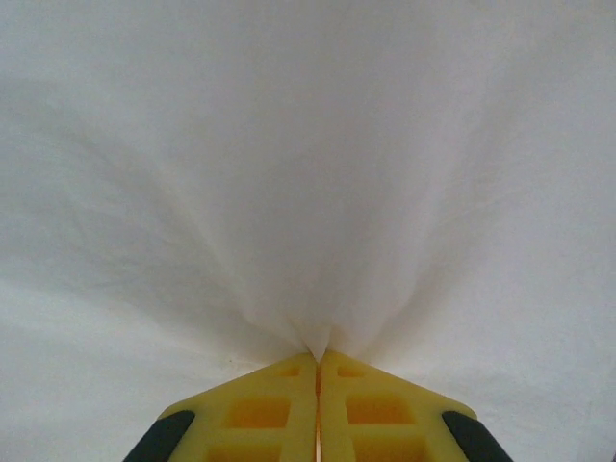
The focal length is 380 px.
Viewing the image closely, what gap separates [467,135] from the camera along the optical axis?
7.8 cm

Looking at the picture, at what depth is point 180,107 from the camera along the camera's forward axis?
0.079 meters

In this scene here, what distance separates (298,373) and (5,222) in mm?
75

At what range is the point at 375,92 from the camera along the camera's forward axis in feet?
0.247

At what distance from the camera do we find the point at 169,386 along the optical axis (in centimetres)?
11.1

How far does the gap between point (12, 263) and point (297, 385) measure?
7.7 centimetres

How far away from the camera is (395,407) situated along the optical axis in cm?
6.9

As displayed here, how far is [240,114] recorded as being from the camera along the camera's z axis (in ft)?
0.260

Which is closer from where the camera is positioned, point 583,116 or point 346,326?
point 583,116

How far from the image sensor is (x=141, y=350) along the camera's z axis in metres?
0.106

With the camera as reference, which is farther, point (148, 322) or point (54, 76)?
point (148, 322)

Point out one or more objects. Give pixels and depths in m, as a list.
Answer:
- white napkin (308,192): 0.083 m

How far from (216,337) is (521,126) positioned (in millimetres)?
89

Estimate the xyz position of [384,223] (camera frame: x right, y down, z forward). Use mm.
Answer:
(16, -2, 87)

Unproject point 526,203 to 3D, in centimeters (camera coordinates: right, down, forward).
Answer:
(4.8, -0.6, 8.4)

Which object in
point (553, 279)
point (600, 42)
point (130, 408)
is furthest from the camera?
point (130, 408)

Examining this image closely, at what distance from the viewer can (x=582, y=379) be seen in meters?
0.108

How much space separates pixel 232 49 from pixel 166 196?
0.035 metres
